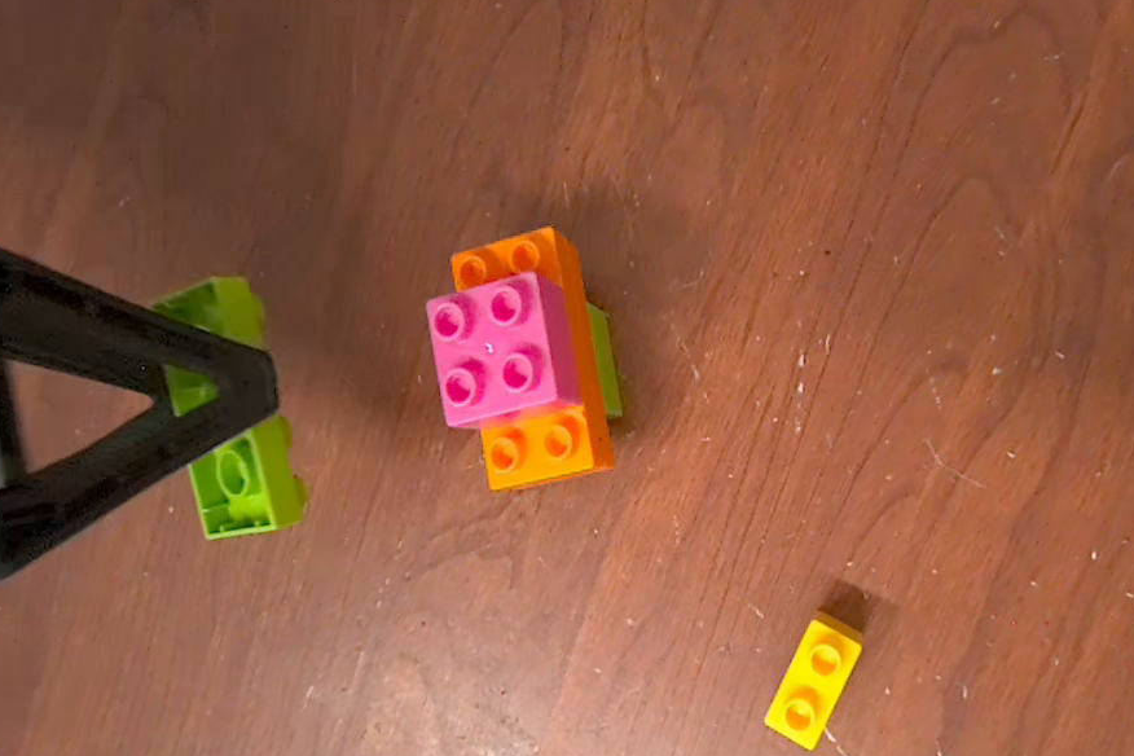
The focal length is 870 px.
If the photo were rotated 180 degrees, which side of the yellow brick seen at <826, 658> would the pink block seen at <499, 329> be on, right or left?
Right.

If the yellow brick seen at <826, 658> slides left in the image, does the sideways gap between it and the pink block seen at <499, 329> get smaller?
Yes.

